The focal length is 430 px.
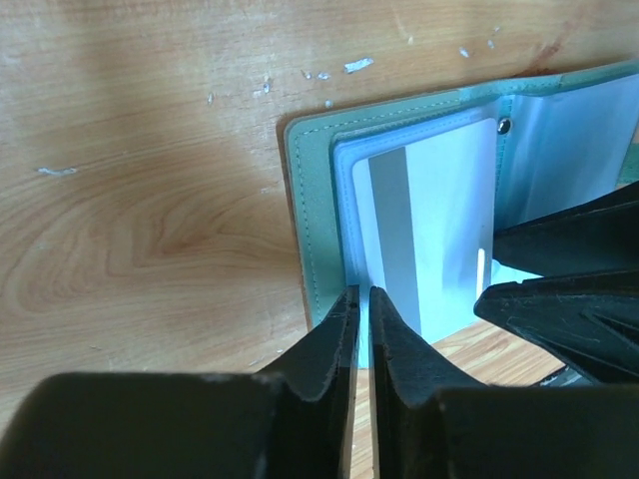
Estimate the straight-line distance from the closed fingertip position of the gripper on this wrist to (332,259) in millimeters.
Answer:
17

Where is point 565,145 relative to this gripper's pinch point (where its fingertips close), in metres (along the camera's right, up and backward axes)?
(0.083, 0.057, -0.014)

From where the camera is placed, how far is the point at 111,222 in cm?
11.4

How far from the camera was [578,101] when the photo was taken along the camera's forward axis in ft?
0.50

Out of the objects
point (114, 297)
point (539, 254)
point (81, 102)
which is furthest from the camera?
point (539, 254)

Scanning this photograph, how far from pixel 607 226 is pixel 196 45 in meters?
0.14

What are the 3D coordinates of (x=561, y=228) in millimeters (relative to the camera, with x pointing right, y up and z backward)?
(92, 4, -154)

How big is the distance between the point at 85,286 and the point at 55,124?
0.138ft

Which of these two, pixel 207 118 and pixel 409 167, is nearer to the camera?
pixel 207 118

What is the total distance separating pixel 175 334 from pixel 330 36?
98mm

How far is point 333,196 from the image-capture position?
0.437ft

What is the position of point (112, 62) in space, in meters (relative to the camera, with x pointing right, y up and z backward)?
(-0.044, 0.038, -0.098)

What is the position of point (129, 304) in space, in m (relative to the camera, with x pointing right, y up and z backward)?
(-0.052, -0.018, -0.126)

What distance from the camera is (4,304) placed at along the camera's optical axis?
0.11m

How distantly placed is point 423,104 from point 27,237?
11.1cm

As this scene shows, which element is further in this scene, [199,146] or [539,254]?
[539,254]

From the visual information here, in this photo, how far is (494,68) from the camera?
139 millimetres

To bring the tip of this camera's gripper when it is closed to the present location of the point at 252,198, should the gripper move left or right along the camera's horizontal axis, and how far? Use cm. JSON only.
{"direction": "left", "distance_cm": 3.4}

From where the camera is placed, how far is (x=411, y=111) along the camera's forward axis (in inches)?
5.18

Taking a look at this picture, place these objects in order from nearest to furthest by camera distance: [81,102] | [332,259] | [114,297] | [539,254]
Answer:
[81,102], [114,297], [332,259], [539,254]

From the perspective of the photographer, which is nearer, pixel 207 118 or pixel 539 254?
pixel 207 118

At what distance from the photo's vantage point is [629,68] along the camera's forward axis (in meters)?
0.16

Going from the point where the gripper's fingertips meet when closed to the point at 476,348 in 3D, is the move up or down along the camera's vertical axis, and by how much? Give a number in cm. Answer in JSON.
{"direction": "down", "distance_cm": 3.8}

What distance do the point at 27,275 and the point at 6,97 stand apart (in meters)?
0.04

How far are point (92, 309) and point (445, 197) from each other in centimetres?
11.2

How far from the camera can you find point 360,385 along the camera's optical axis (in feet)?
0.61

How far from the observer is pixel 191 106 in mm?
109
